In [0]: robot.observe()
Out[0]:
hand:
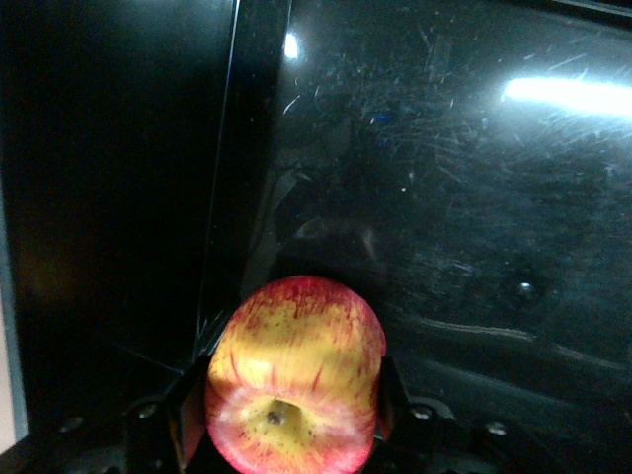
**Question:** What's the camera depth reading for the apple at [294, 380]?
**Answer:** 12.4 centimeters

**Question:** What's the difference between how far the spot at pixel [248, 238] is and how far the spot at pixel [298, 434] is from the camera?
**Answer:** 5.2 centimeters

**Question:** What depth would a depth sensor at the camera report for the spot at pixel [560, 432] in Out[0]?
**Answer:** 19.1 centimeters

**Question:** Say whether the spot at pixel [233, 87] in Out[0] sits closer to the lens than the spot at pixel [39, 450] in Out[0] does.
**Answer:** No

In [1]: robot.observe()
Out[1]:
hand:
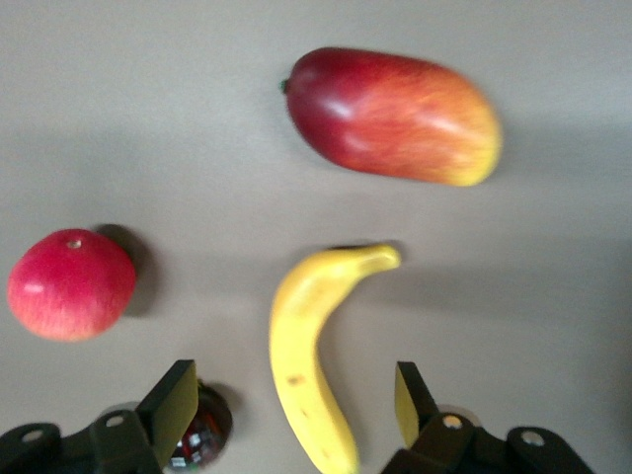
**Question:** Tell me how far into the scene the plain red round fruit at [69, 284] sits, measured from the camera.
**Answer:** 24.7 centimeters

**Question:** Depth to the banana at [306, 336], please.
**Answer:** 25.6 centimeters

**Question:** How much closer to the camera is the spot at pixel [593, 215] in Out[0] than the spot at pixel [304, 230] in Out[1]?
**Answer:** 11.8 centimeters

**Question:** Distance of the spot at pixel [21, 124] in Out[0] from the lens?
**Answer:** 8.2 centimeters

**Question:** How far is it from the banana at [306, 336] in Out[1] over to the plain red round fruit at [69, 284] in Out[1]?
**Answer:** 15.8 centimeters

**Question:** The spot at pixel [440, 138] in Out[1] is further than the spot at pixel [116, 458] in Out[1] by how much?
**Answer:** 10.6 centimeters

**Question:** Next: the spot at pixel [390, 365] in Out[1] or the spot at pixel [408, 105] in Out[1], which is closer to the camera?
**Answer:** The spot at pixel [408, 105] in Out[1]

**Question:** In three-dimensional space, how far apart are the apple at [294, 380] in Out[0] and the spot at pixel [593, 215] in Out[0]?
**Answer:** 13.5 centimeters

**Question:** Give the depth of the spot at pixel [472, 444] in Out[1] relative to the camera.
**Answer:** 10.0 centimeters

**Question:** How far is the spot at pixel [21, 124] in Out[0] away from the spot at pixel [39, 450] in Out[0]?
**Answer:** 7.8 centimeters

